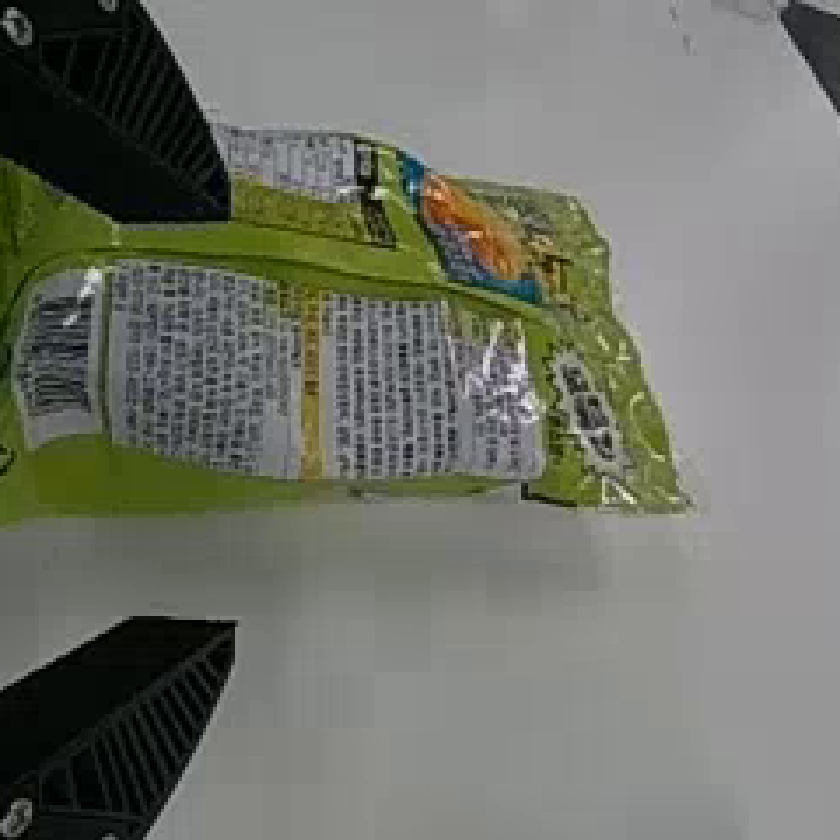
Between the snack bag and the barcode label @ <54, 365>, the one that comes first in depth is the barcode label.
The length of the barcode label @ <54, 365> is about 4.3 cm.
